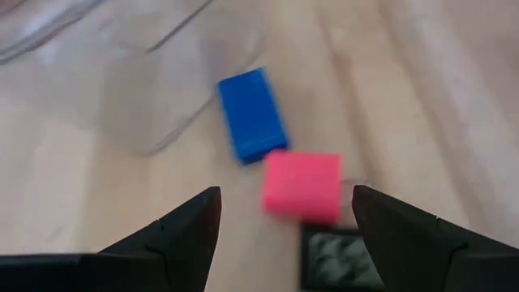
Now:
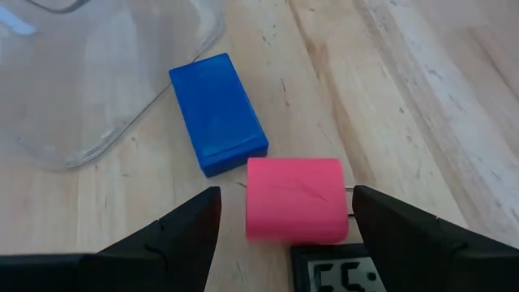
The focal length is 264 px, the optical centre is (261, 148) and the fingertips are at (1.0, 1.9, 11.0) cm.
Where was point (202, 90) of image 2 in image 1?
[240, 98]
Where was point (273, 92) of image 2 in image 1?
[301, 99]
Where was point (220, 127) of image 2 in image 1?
[252, 128]
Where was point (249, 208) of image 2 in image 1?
[267, 192]
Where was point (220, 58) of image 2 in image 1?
[254, 74]
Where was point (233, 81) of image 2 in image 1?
[265, 91]
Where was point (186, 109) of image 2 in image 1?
[229, 112]
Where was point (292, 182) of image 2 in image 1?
[301, 173]
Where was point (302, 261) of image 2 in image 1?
[310, 234]
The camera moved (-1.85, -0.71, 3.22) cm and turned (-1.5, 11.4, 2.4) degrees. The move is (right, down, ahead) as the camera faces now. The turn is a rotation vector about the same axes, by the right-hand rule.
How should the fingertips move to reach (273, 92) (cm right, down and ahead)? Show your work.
Same point in image 1: (301, 99)
Lens distortion: small
Corrected for the turn = (301, 99) rotated by (1.5, -11.4, -2.4) degrees = (246, 92)
Shift in x = 246 - 273 = -27 px
Pixels from centre = 246 - 261 = -15 px
Depth = (focal length * move right - pixels from centre * move ahead) / shift = (264 * (-1.85) - (-15) * 3.22) / (-27) = (-488.4 - (-48.3)) / (-27) = -440.1 / (-27) = 16.3 cm
Right of the camera = (x - centre x) * depth / focal length = (273 - 261) * 16.3 / 264 = 0.7 cm
Down from the camera = (y - centre y) * depth / focal length = (92 - 148) * 16.3 / 264 = -3.5 cm
From the fingertips = (right, down, depth) - fingertips = (0.7, -3.5, 16.3) - (1.0, 1.9, 11.0) = (-0.3, -5.4, 5.3) cm
If I closed now, would that point be between the fingertips? no
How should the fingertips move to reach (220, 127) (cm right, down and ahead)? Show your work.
Same point in image 1: (252, 128)
Lens distortion: small
Corrected for the turn = (252, 128) rotated by (1.5, -11.4, -2.4) degrees = (197, 122)
Shift in x = 197 - 220 = -23 px
Pixels from centre = 197 - 261 = -64 px
Depth = (focal length * move right - pixels from centre * move ahead) / shift = (264 * (-1.85) - (-64) * 3.22) / (-23) = (-488.4 - (-206.08)) / (-23) = -282.32 / (-23) = 12.3 cm
Right of the camera = (x - centre x) * depth / focal length = (220 - 261) * 12.3 / 264 = -1.9 cm
Down from the camera = (y - centre y) * depth / focal length = (127 - 148) * 12.3 / 264 = -1.0 cm
From the fingertips = (right, down, depth) - fingertips = (-1.9, -1.0, 12.3) - (1.0, 1.9, 11.0) = (-2.9, -2.9, 1.3) cm
If I closed now, would that point be between the fingertips? no
